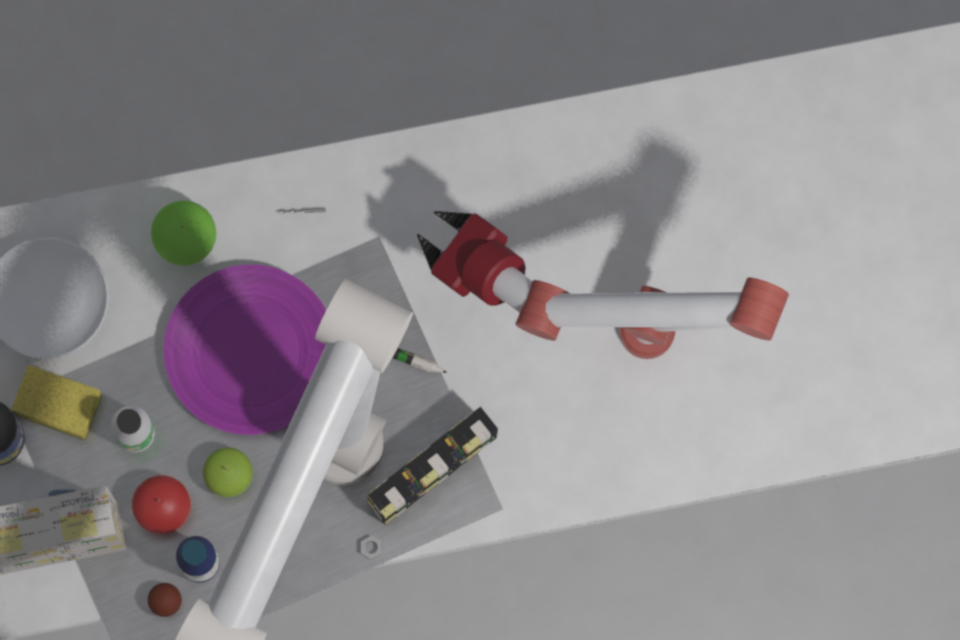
Query: the sponge at pixel (56, 402) further than 8 metres from cam
(Y/N)
Result: N
Query: What depth does the camera see the ball at pixel (164, 599) at?
Result: About 4.98 metres
Query: Check whether the distance from the camera to point (200, 362) exceeds 12 metres. (Y/N)
Result: N
Query: How far is the bowl at pixel (51, 297) from where the picture was taken?
Result: About 5.08 metres
Query: how far apart the bowl at pixel (51, 297) and the sponge at pixel (56, 402)
Result: About 0.14 metres
Query: How far back from the lens is the nut at pixel (374, 554)?
Result: About 5.02 metres
